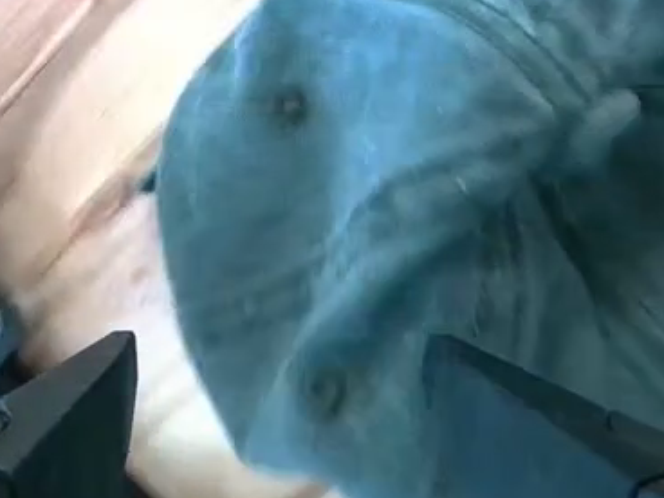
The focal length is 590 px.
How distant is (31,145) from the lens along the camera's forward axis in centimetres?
18.3

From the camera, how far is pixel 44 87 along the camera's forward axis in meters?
0.180

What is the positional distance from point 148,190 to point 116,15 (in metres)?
0.056

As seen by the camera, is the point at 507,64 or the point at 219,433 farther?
the point at 219,433

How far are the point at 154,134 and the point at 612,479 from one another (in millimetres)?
159

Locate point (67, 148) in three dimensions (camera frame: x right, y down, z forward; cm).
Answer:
(-8.8, -3.4, 18.4)

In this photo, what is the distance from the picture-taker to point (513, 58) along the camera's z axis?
0.110 meters

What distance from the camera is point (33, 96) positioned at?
180 mm

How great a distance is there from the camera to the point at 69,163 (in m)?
0.184

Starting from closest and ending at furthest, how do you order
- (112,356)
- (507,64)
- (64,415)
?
(64,415)
(112,356)
(507,64)

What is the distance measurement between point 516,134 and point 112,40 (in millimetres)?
132

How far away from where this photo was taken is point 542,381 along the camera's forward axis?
3.60 inches

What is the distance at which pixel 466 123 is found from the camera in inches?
4.34

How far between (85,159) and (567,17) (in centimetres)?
14.3

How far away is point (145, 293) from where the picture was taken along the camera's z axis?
0.192 meters

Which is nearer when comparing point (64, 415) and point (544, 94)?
point (64, 415)

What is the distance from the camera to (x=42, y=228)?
0.187 metres

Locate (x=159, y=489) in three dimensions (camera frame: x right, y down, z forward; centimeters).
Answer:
(-6.3, 8.8, 20.4)

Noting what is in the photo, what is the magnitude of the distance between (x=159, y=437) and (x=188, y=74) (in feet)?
0.411

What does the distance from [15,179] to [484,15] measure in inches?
6.06

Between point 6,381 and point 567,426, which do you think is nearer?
point 567,426

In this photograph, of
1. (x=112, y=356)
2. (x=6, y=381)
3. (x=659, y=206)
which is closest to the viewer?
(x=112, y=356)

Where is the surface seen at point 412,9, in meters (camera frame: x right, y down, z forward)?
(0.014, -0.045, 0.113)
